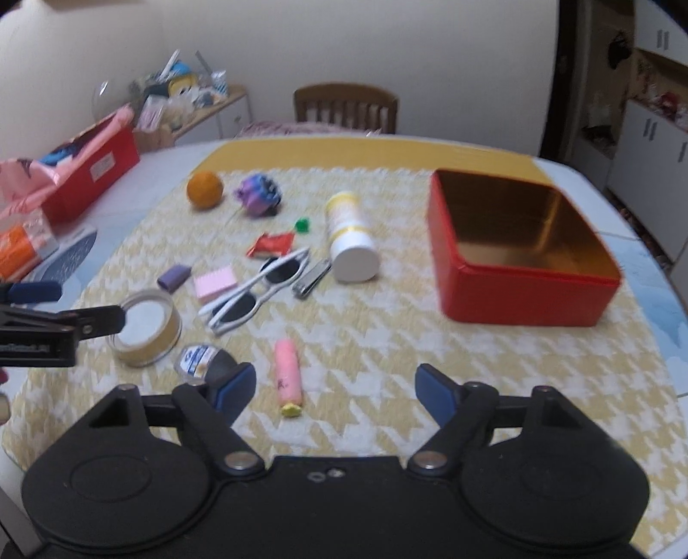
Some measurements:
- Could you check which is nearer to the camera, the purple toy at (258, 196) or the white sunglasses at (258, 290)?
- the white sunglasses
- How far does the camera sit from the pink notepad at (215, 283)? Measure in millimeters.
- roughly 312 mm
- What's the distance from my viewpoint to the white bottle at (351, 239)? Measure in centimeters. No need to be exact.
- roughly 29 cm
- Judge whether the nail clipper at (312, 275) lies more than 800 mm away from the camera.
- no
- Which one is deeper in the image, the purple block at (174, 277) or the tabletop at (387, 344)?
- the purple block
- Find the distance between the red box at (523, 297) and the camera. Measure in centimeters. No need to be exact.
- roughly 24 cm
